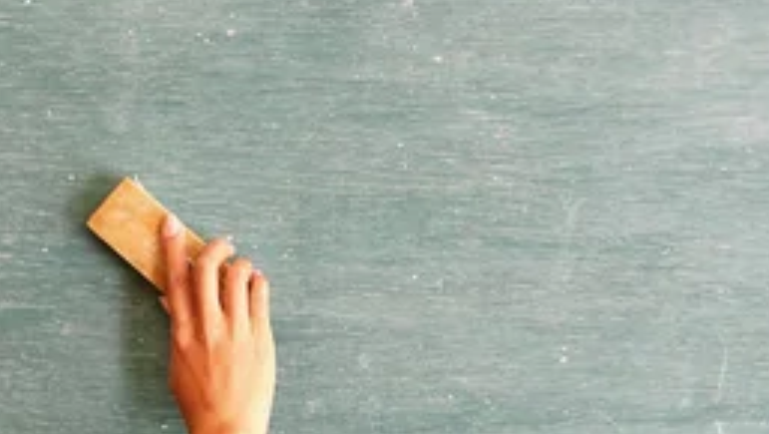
<question>Can the hand, opened 0.12 meters, get around the blackboard eraser? True or false?</question>
<answer>True</answer>
